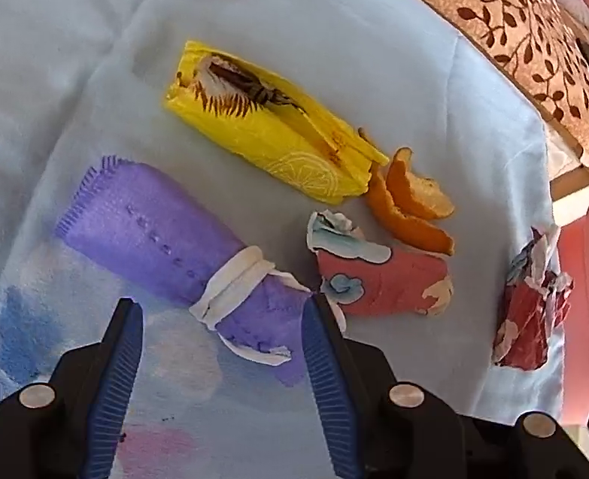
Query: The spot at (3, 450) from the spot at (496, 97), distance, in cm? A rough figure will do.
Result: 38
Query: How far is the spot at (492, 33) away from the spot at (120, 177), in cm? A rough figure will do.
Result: 46
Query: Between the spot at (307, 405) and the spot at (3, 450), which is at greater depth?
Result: spot at (307, 405)
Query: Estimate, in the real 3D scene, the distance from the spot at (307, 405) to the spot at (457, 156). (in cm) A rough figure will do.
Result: 19
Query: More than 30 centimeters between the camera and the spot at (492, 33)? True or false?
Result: true
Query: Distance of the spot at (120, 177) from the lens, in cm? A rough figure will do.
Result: 12
